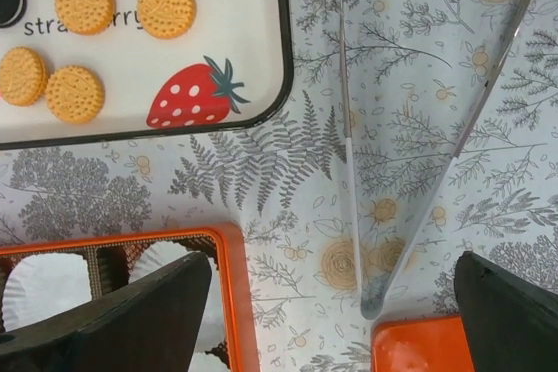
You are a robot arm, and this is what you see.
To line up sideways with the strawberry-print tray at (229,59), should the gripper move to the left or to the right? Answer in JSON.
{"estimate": "left"}
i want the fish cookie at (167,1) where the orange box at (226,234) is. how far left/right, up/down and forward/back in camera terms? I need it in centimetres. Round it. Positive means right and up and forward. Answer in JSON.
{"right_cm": 5, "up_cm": -19, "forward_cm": -2}
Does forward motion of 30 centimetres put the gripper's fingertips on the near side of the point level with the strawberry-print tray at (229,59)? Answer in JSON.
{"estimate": false}
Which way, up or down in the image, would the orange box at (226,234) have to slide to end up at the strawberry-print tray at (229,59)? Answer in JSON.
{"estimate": "up"}
